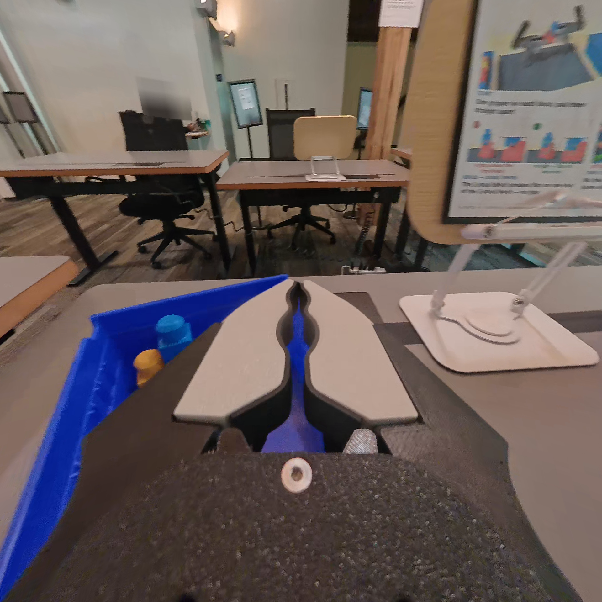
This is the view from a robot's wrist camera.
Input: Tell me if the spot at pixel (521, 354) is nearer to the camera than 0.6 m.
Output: yes
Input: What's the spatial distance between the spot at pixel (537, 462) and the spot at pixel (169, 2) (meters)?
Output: Best guess: 4.867 m.
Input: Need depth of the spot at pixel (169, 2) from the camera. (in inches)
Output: Roughly 116.0 in from the viewpoint.
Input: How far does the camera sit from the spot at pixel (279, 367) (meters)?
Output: 0.077 m.
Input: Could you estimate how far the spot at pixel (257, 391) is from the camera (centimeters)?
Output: The depth is 6.9 cm.
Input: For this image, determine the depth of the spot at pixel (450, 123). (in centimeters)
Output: Its depth is about 24.6 cm.
